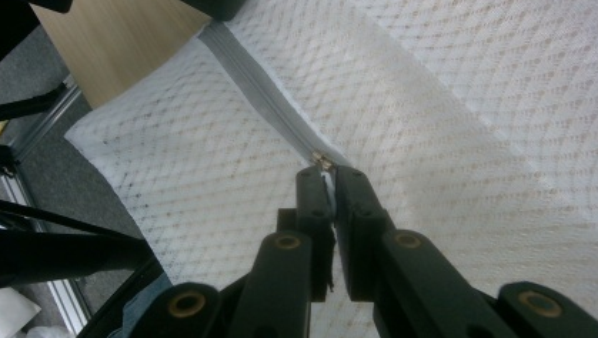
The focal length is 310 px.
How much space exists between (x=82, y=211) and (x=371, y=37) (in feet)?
3.545

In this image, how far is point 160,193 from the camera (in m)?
0.154

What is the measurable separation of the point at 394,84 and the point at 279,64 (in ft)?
0.189

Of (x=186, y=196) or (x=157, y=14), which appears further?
(x=157, y=14)

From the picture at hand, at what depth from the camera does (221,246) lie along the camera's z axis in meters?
0.151

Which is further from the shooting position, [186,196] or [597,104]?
[186,196]

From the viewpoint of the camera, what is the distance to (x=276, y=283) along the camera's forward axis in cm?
5.7

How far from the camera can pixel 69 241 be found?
29.3cm

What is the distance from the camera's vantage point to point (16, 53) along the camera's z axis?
1.071 metres

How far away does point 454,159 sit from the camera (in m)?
0.129

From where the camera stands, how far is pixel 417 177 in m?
0.133

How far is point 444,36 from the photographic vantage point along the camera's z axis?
0.134 metres

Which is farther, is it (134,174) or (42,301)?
(42,301)

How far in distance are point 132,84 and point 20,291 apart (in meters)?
1.208

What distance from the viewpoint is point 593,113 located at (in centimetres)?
11.6

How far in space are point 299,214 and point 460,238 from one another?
8.4 cm

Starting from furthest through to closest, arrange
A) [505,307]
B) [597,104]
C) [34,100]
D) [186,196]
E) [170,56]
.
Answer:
[34,100] > [170,56] > [186,196] > [597,104] > [505,307]

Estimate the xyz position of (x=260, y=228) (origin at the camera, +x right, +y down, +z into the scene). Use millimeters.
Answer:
(-19, 29, 149)

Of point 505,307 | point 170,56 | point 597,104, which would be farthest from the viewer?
point 170,56

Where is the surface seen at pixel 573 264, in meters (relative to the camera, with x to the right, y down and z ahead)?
(0.101, 0.035, 0.113)

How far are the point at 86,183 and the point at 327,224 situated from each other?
1093 mm

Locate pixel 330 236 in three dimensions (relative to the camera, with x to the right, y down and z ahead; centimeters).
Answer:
(0.8, 1.7, 7.8)

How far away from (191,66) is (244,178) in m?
0.069
